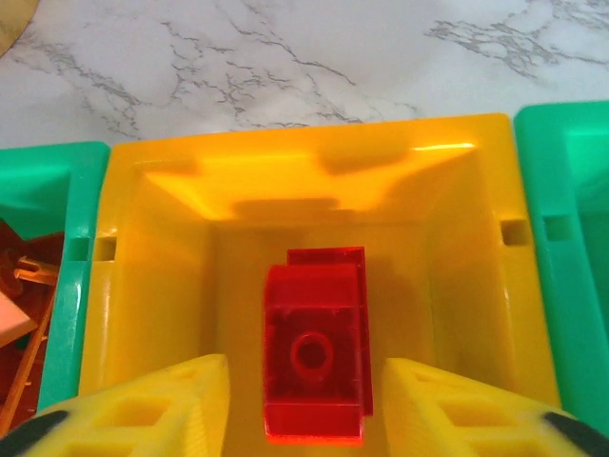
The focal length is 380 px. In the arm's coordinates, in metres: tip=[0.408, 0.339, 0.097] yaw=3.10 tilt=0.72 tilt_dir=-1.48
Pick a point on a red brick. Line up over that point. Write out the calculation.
Red brick: pixel (314, 352)
Spot straight below the gripper: (317, 367)
Gap right in the image ≈ -0.001 m
Gap up in the image ≈ 0.004 m
Image right, in the arm's axes = (cos(yaw), sin(yaw)) = (cos(3.10), sin(3.10)) = (-0.999, 0.042)
Image up, in the arm's axes = (-sin(yaw), cos(yaw)) = (-0.042, -0.999)
Move = gap right * image right + gap up * image up = -0.001 * (-0.999, 0.042) + 0.004 * (-0.042, -0.999) = (0.001, -0.004) m
Goal = tip + move = (0.408, 0.339) + (0.001, -0.004) = (0.409, 0.335) m
Distance to move = sqrt(0.001^2 + (-0.004)^2) = 0.004 m
Lined up before the move (within 0.02 m)? 0.004 < 0.02, so yes
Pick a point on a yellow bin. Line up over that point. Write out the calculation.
Yellow bin: pixel (314, 157)
Spot straight below the gripper: (317, 367)
Gap right in the image ≈ 0.002 m
Gap up in the image ≈ 0.059 m
Image right, in the arm's axes = (cos(yaw), sin(yaw)) = (cos(3.10), sin(3.10)) = (-0.999, 0.042)
Image up, in the arm's axes = (-sin(yaw), cos(yaw)) = (-0.042, -0.999)
Move = gap right * image right + gap up * image up = 0.002 * (-0.999, 0.042) + 0.059 * (-0.042, -0.999) = (-0.004, -0.059) m
Goal = tip + move = (0.408, 0.339) + (-0.004, -0.059) = (0.404, 0.280) m
Distance to move = sqrt((-0.004)^2 + (-0.059)^2) = 0.059 m
Lined up before the move (within 0.02 m)? 0.059 >= 0.02, so no
